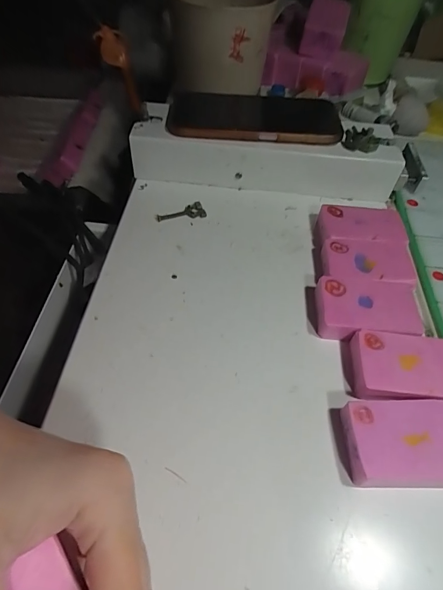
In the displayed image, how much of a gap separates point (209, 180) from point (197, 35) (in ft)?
0.622

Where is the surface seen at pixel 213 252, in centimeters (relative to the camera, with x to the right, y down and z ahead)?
(-0.7, -3.6, 31.8)

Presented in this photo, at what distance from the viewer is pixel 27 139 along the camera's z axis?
60.8 cm

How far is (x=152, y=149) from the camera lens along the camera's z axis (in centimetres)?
35.1

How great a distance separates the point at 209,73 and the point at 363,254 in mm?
343

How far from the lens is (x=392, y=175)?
1.170ft

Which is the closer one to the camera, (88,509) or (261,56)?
(88,509)

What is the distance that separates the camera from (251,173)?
360 millimetres

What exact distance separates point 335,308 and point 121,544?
0.197 m

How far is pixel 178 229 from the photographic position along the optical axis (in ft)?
1.094

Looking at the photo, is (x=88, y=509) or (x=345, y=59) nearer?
(x=88, y=509)

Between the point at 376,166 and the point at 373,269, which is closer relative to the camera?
the point at 373,269

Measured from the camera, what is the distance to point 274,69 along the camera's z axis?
1.518 feet

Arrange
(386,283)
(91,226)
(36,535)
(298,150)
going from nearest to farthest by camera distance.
(36,535) < (386,283) < (298,150) < (91,226)

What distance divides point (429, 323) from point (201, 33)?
14.97 inches

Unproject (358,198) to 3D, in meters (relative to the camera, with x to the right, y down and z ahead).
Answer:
(0.139, -0.098, 0.376)

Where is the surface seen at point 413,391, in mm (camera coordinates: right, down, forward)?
(119, 60, 230)

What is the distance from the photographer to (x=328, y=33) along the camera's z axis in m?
0.435

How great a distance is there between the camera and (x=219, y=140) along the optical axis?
0.344 m

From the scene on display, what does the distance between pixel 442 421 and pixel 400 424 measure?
0.026 m

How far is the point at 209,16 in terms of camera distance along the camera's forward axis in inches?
14.07

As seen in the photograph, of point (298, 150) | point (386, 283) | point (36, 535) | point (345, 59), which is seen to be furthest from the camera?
point (345, 59)

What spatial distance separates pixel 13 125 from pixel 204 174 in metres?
0.458
